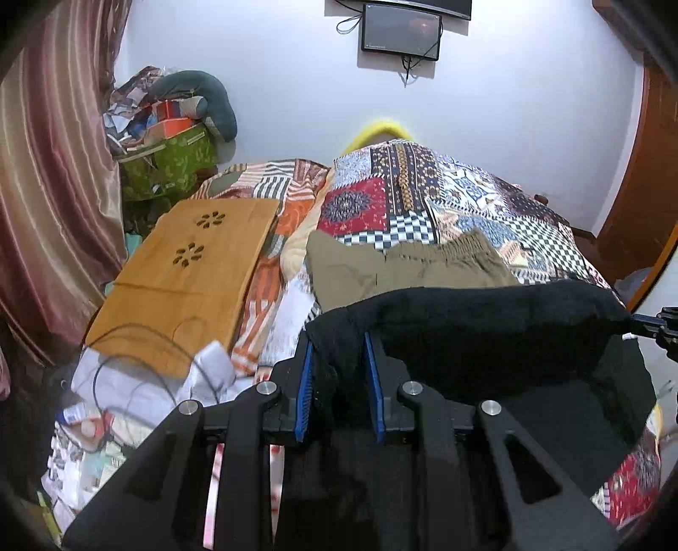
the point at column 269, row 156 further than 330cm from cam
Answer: no
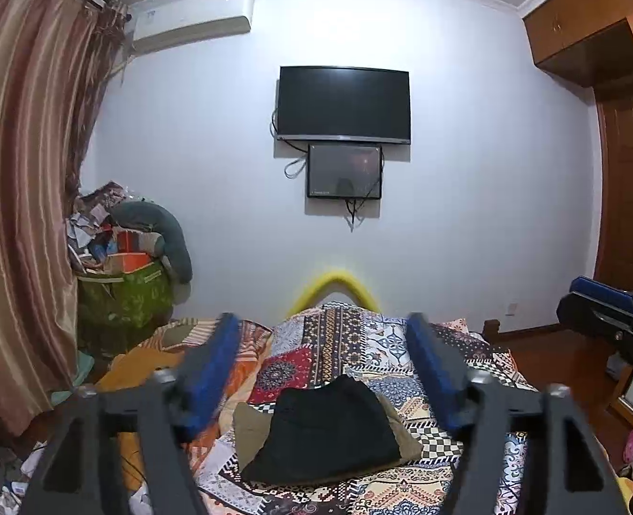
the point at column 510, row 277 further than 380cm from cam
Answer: no
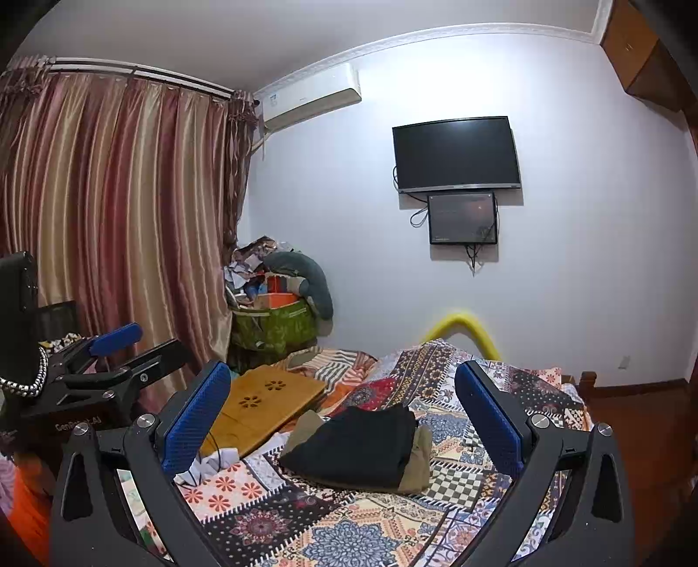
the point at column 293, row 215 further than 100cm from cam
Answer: yes
